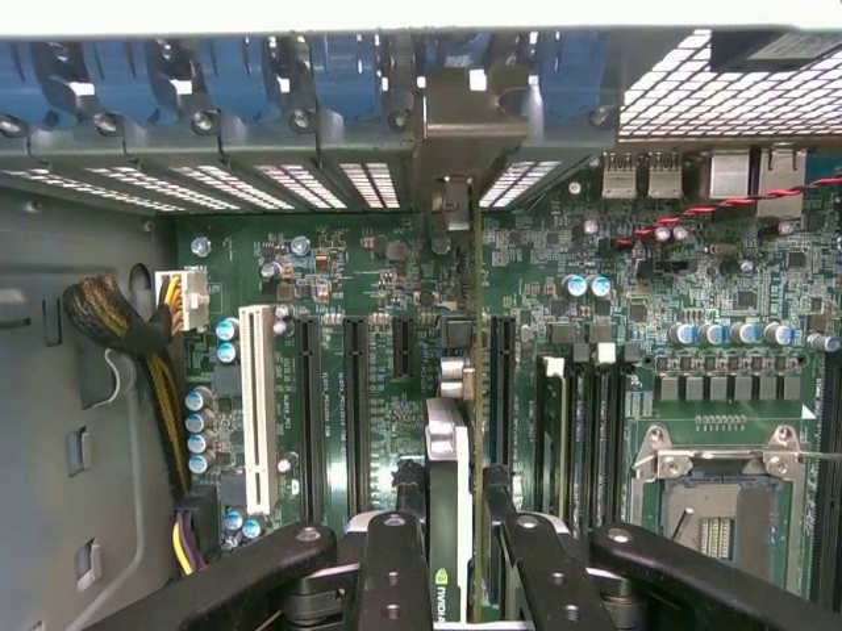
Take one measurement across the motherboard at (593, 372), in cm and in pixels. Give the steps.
Physical size ≈ 27.4 cm
Opposite edges: (186, 341), (823, 390)
Size in the image = √((823 − 186)² + (390 − 341)²) = 639 px
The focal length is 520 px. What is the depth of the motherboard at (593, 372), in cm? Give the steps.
Distance = focal length × physical size ÷ size in the image = 520 × 27.4 ÷ 639 = 22.3 cm
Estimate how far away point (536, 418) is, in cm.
22.1
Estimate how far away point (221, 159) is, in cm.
11.4
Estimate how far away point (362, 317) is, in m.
0.21
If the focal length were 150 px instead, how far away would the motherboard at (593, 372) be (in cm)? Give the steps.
Distance = focal length × physical size ÷ size in the image = 150 × 27.4 ÷ 639 = 6.4 cm
